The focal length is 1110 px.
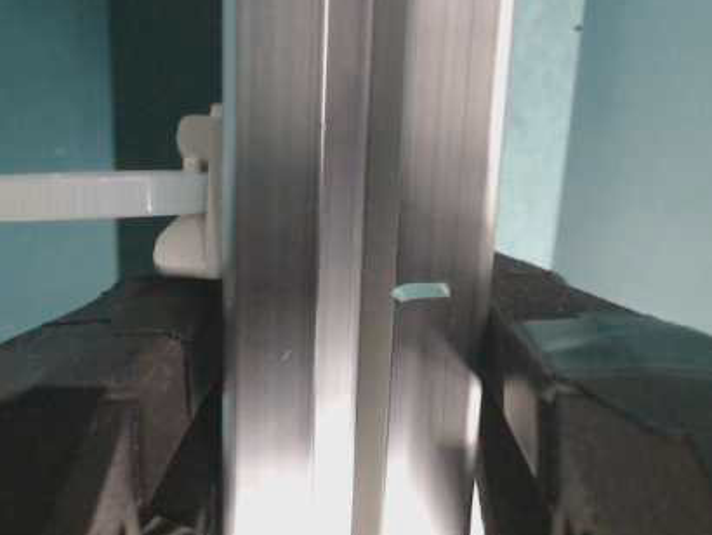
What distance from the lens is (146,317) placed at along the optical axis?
113 mm

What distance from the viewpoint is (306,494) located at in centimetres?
12.4

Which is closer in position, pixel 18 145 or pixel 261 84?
pixel 261 84

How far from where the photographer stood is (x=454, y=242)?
117 mm

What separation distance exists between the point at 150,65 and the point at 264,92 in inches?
2.73

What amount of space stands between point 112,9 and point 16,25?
0.016 metres

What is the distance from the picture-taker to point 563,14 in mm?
172

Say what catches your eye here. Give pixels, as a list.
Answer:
- rail (9, 197)

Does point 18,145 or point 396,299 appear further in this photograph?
point 18,145

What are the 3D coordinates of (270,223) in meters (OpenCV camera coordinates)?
(-0.009, -0.005, 0.114)

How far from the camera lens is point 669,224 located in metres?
0.186

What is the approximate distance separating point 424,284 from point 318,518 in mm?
30

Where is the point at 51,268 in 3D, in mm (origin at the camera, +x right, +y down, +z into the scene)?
(-52, 0, 190)

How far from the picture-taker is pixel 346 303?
0.120 m

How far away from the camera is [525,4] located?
0.171 m

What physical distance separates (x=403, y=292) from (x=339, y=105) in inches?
0.83

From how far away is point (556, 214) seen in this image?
0.185m
